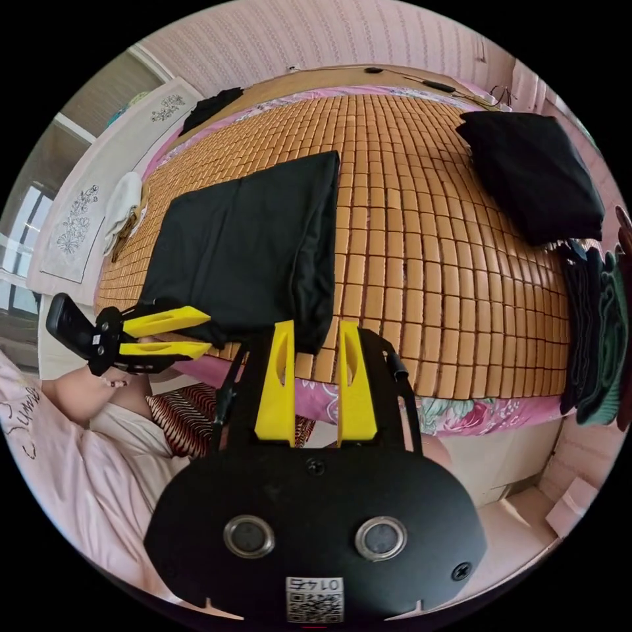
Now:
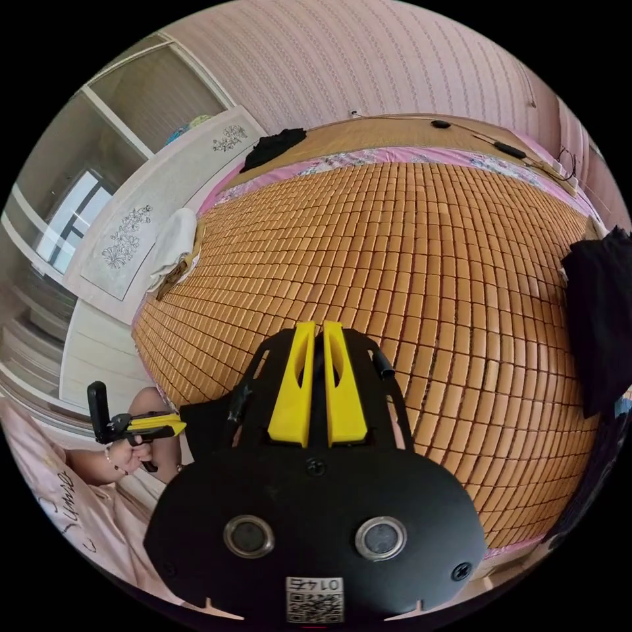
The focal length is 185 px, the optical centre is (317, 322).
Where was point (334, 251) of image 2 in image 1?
[258, 159]
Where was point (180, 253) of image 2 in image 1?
[130, 206]
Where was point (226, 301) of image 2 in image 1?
hidden
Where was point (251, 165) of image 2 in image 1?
[190, 127]
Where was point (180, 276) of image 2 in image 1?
[131, 230]
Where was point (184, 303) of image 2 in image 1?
[136, 247]
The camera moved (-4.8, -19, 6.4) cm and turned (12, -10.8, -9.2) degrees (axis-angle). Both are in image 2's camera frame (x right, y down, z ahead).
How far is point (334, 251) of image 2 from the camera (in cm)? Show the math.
Same point in image 1: (258, 159)
Lens distortion: too large to triangulate
Depth by eye ≈ 38.1 cm
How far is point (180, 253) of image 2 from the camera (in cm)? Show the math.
Same point in image 1: (130, 206)
Lens distortion: too large to triangulate
Depth by eye ≈ 56.8 cm
